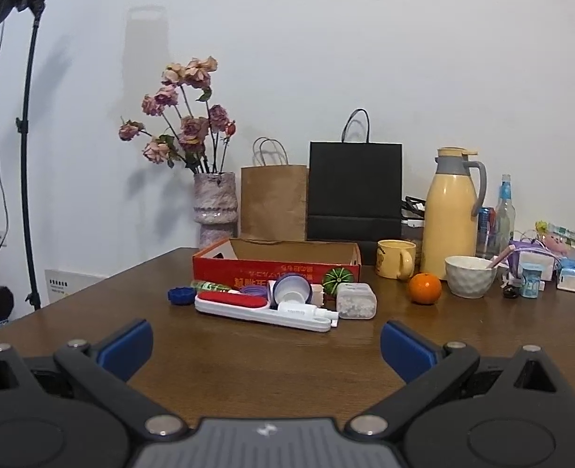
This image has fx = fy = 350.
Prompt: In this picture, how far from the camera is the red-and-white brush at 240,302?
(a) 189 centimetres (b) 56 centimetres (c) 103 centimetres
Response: (b)

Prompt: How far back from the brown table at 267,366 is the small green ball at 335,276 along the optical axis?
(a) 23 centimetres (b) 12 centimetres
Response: (a)

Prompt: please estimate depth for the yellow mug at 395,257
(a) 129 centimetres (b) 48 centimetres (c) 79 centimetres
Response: (c)

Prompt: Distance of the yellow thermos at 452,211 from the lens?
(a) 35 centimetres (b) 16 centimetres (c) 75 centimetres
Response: (c)

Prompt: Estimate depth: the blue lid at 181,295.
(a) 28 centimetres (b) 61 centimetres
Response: (b)

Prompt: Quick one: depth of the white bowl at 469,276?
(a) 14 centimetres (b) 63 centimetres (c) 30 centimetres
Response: (b)

